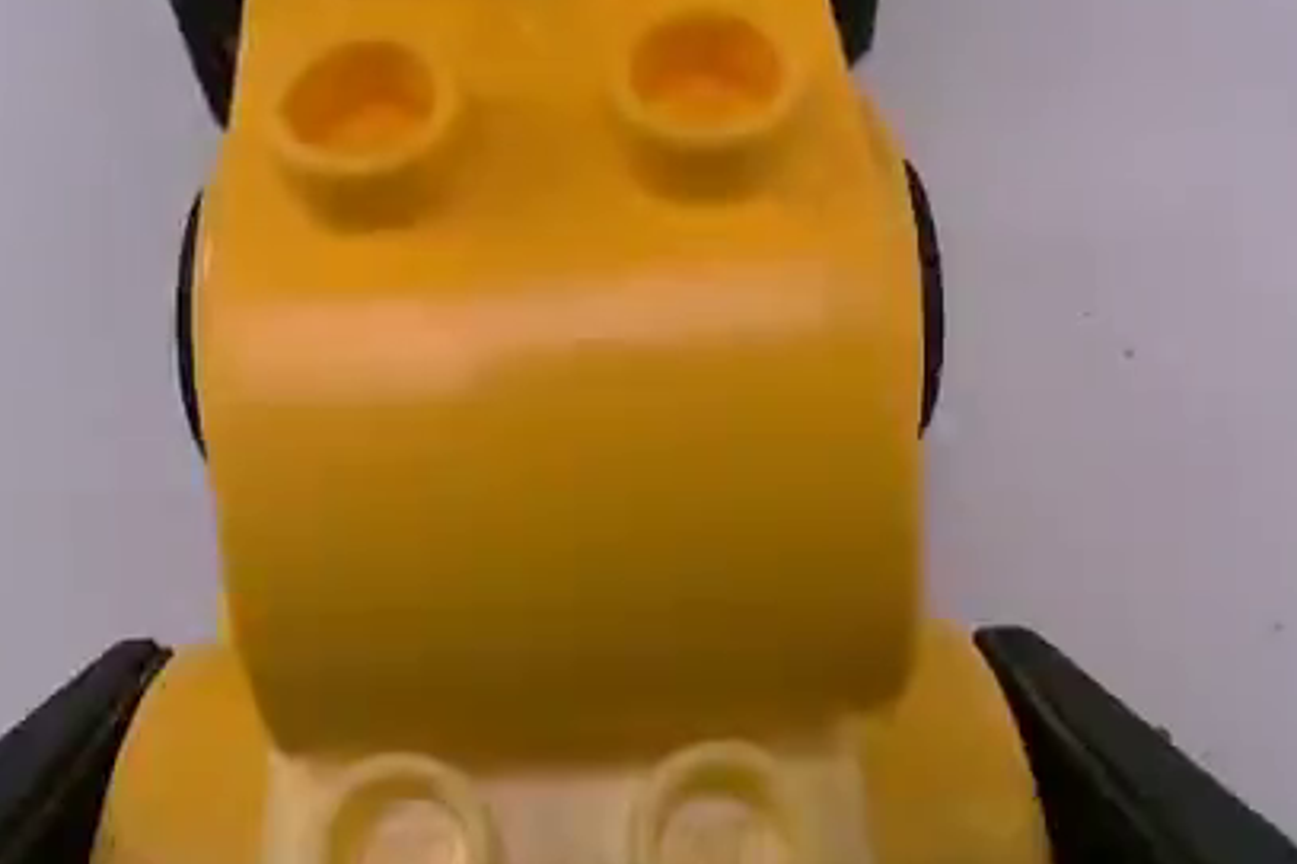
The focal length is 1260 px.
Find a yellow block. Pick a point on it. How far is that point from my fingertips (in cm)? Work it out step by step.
Where the fingertips would meet: at (586, 709), depth ≈ 9.5 cm
Yellow block: at (556, 285), depth ≈ 5.7 cm
Forward = object depth − fingertip depth = 5.7 − 9.5 = -3.8 cm
Right of the fingertips ≈ -0.2 cm
Down from the fingertips ≈ -3.3 cm
Distance = √(forward² + right² + down²) = √((-3.8)² + (-0.2)² + (-3.3)²) = 5.0 cm
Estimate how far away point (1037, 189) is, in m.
0.14
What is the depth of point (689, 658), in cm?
5.8
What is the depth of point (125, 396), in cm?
12.6
